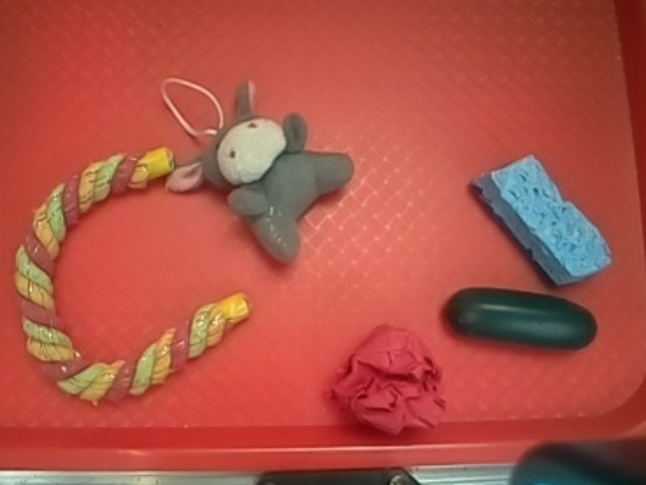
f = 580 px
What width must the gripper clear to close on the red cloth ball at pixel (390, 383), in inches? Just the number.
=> 1.8
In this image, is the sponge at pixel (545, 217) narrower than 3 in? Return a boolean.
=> true
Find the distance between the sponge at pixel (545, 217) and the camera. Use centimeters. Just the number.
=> 28.7
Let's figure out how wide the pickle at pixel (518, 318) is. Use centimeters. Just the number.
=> 2.7
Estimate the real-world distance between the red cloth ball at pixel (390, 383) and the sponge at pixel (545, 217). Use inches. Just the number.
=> 4.6
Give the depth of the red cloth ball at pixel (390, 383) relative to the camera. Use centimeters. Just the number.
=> 25.9
